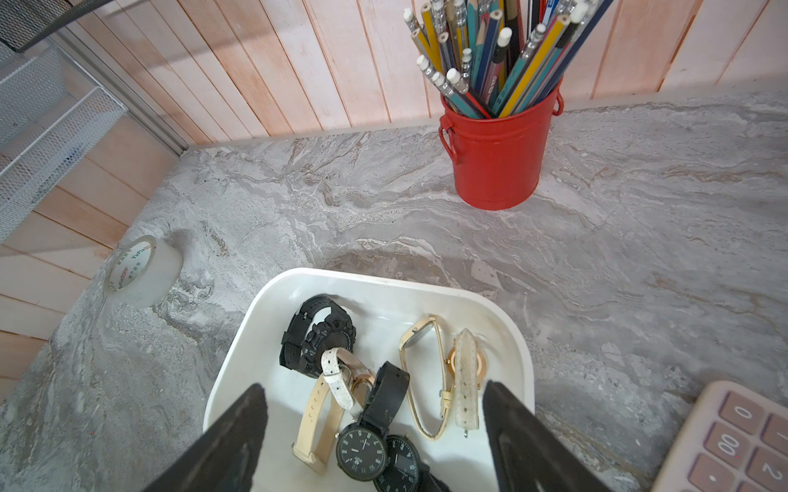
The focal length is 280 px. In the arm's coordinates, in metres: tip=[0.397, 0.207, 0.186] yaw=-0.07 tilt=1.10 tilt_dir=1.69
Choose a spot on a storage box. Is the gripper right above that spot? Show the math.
Storage box: pixel (383, 281)
Where the gripper would land: (447, 426)
Error right in the picture ≈ -0.034 m
Error up in the picture ≈ 0.099 m
Picture right, in the arm's axes = (cos(yaw), sin(yaw)) = (cos(-0.07), sin(-0.07)) = (0.998, -0.070)
Picture up, in the arm's axes = (-sin(yaw), cos(yaw)) = (0.070, 0.998)
Move = error right * picture right + error up * picture up = -0.034 * (0.998, -0.070) + 0.099 * (0.070, 0.998) = (-0.027, 0.101) m
New position = tip + move = (0.397, 0.207) + (-0.027, 0.101) = (0.370, 0.308) m
Length of the move = sqrt((-0.027)^2 + 0.101^2) = 0.105 m
Lined up (within 0.02 m)? 0.105 >= 0.02, so no
